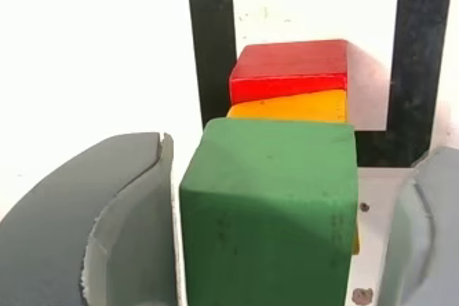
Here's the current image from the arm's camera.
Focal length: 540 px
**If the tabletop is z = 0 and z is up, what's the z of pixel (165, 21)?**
Around 0.000 m.

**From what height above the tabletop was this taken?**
Around 0.220 m.

